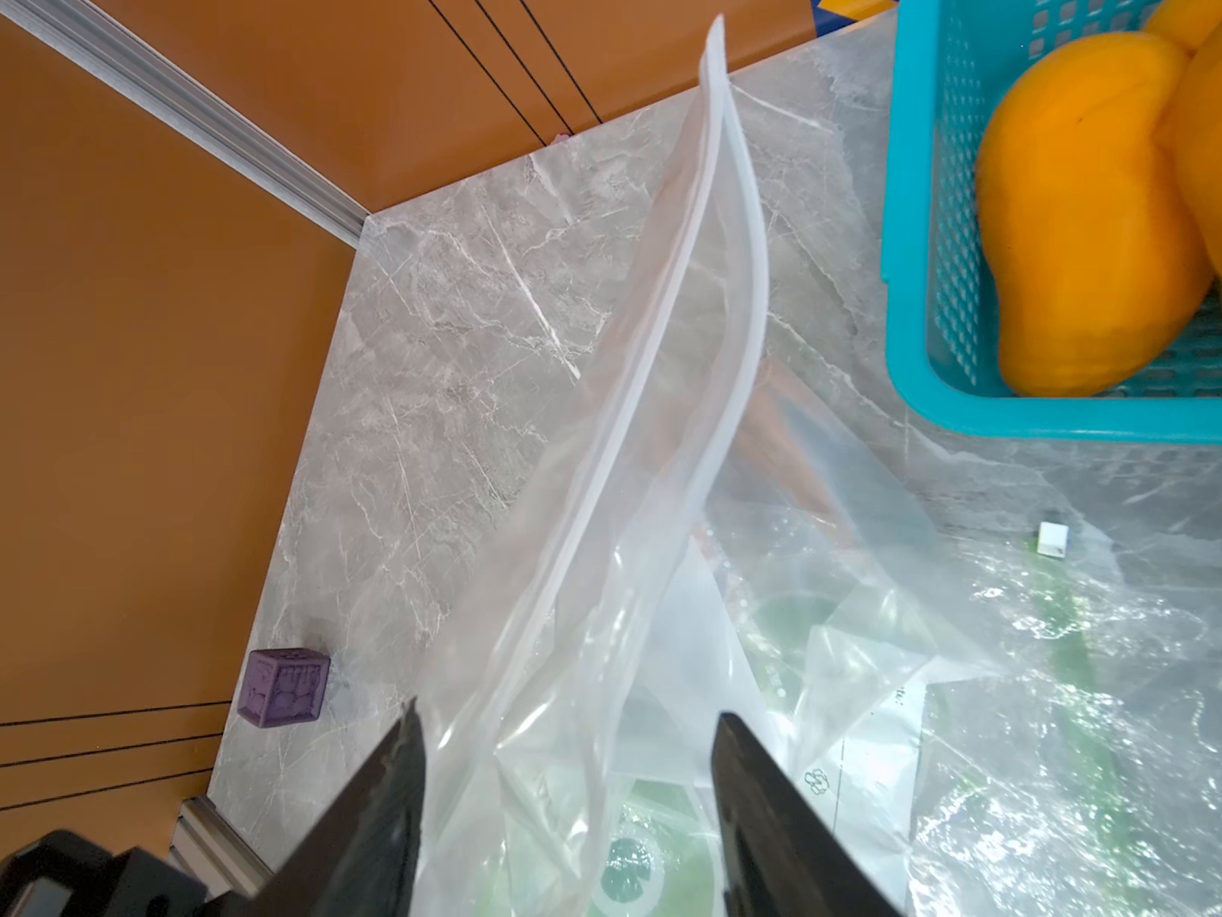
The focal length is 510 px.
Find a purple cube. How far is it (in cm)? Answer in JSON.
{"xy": [286, 687], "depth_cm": 48.3}
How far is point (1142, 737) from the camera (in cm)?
21.2
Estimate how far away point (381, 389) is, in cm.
59.2
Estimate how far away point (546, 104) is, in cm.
51.7
